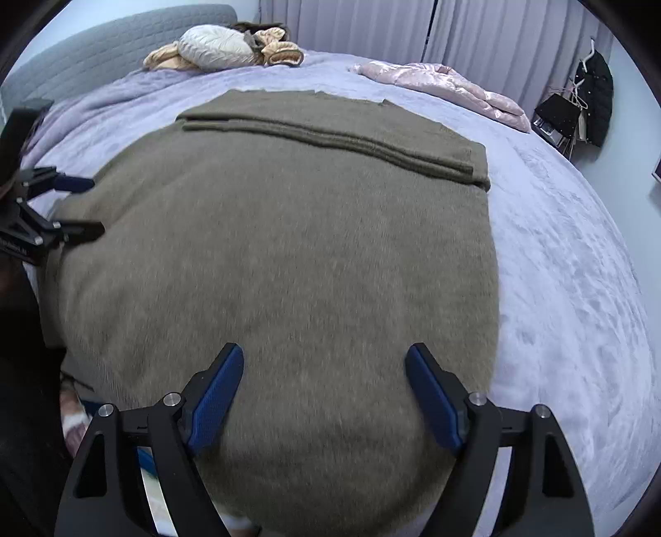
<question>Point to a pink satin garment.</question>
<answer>(446, 89)</answer>
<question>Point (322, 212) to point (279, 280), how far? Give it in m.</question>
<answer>around 0.057 m</answer>
